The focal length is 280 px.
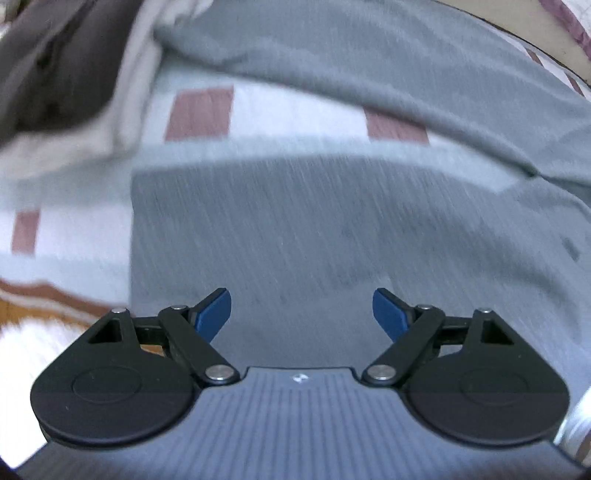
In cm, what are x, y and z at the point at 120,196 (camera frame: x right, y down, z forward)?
(-14.7, -3.3, 18.9)

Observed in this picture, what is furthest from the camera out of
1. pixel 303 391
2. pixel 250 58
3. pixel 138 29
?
pixel 250 58

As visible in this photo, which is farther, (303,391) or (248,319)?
(248,319)

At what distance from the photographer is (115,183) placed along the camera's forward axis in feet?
0.631

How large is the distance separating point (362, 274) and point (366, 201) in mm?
52

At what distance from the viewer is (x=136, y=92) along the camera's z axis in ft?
0.630

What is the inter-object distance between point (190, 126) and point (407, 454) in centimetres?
24.3

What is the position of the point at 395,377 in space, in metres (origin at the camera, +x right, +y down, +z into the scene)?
(0.024, 0.036, 0.060)

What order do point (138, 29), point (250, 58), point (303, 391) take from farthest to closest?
point (250, 58), point (138, 29), point (303, 391)

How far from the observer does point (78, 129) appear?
16.4cm

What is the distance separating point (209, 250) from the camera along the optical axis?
175 mm

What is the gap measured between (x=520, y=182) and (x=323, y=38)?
0.259 meters

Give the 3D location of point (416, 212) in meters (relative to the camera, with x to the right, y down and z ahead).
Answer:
(0.086, -0.018, 0.190)

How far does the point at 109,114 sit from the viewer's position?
0.175 metres

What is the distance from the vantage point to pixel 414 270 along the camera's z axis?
7.12 inches

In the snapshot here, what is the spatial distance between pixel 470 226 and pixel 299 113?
16.7 centimetres

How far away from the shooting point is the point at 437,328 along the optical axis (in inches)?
3.12

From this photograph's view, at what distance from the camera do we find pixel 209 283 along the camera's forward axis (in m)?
0.170

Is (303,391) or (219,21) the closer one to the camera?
(303,391)

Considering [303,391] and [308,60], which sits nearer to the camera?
[303,391]

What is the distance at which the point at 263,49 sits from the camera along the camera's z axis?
0.756ft

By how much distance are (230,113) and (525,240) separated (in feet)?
0.930

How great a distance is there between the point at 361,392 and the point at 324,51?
29.1 centimetres
